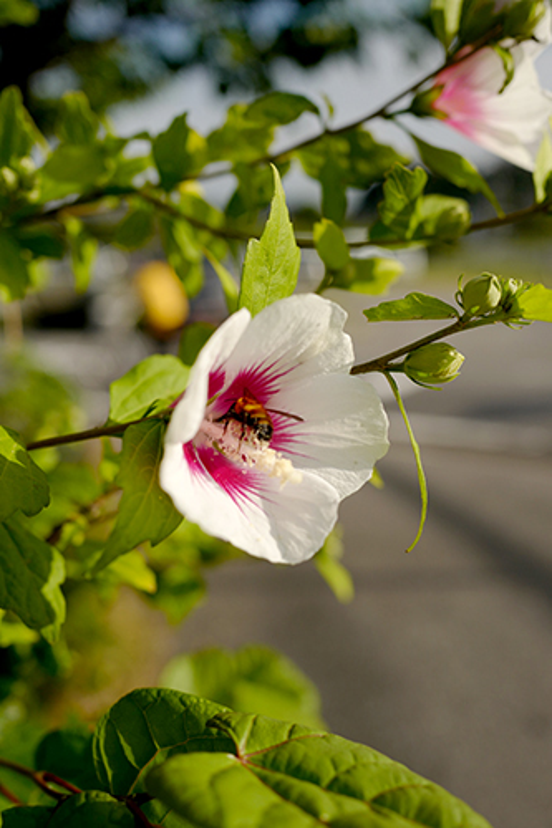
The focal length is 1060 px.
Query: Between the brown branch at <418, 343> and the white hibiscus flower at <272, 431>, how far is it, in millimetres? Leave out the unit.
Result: 57
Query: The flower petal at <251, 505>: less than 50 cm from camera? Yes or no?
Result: yes
